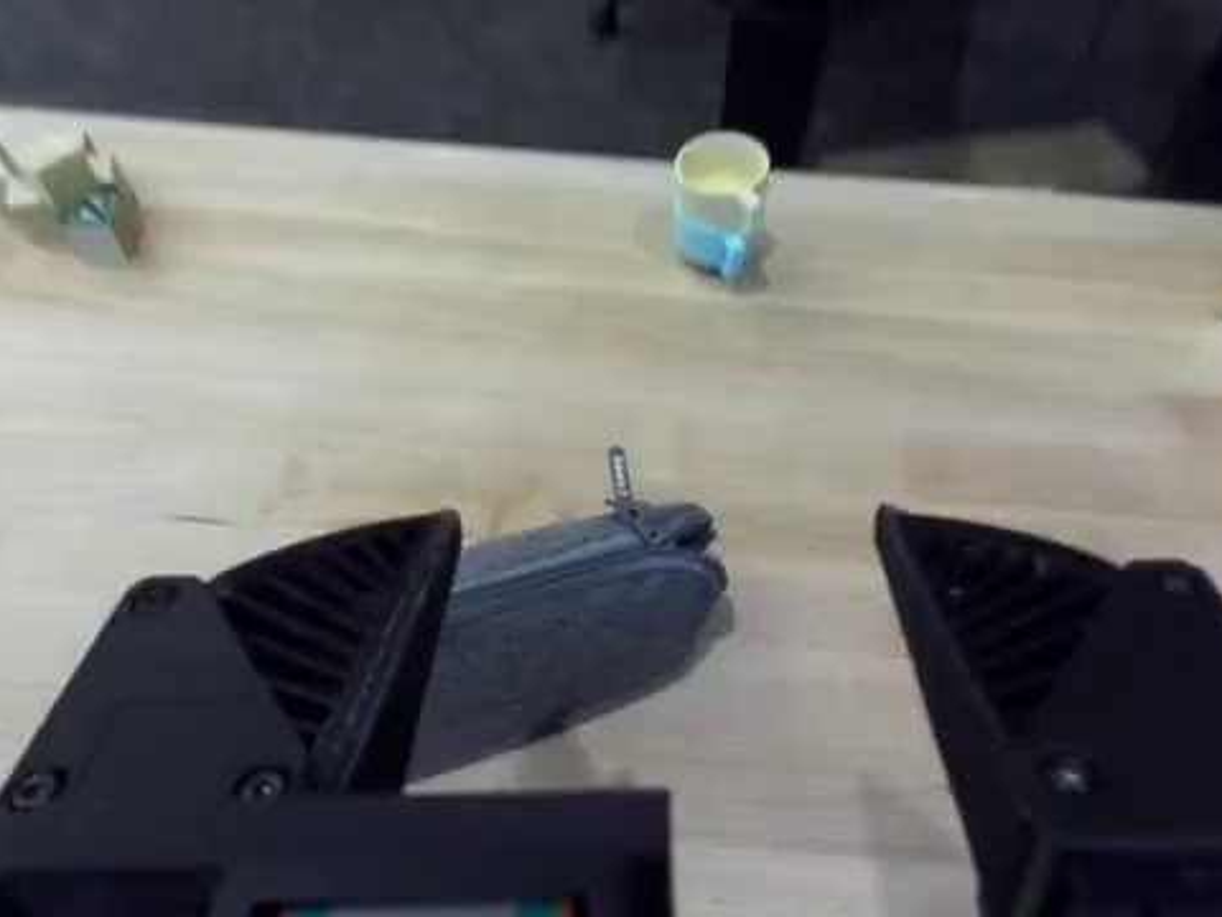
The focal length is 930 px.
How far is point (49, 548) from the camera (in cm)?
46.0
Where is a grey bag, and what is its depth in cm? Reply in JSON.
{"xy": [584, 620], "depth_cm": 37.2}
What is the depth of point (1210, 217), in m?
0.66
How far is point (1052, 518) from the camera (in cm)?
50.0
